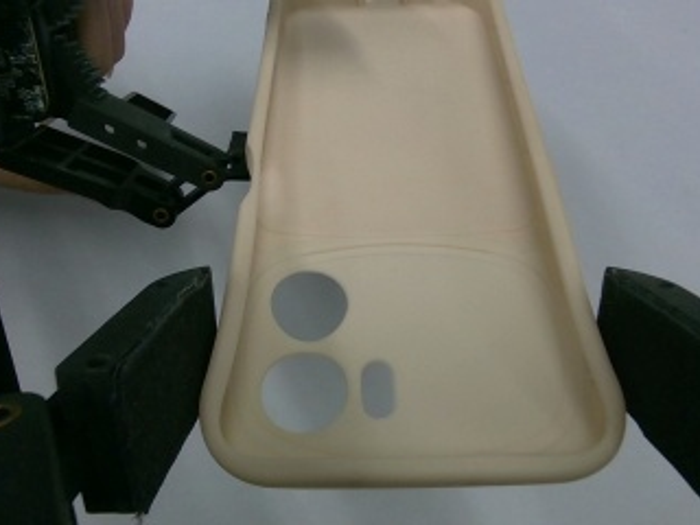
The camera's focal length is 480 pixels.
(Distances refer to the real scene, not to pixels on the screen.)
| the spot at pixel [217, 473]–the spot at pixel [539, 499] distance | 13.5 cm |
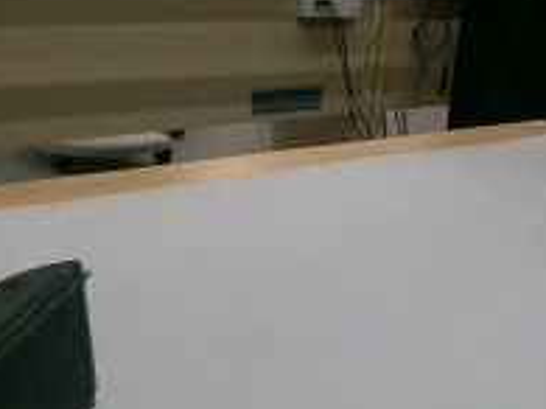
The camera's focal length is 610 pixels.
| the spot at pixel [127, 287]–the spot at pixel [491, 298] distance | 19.0 cm |
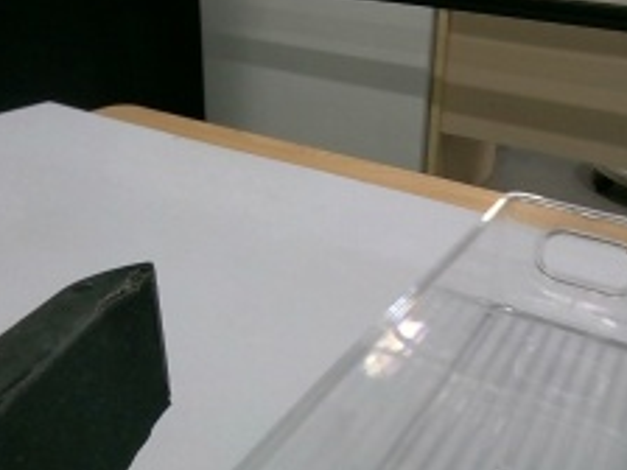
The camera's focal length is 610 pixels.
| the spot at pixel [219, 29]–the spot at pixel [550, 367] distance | 173.6 cm |
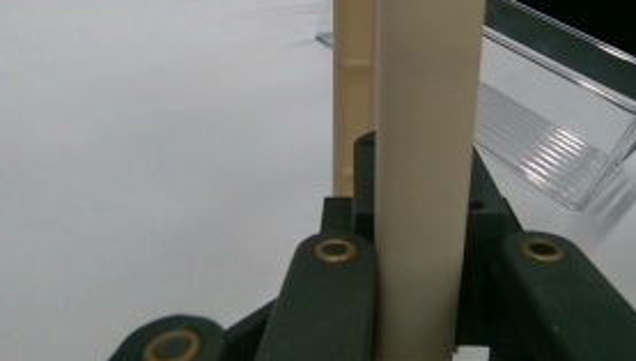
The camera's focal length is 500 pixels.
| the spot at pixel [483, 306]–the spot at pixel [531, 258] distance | 1.3 cm |
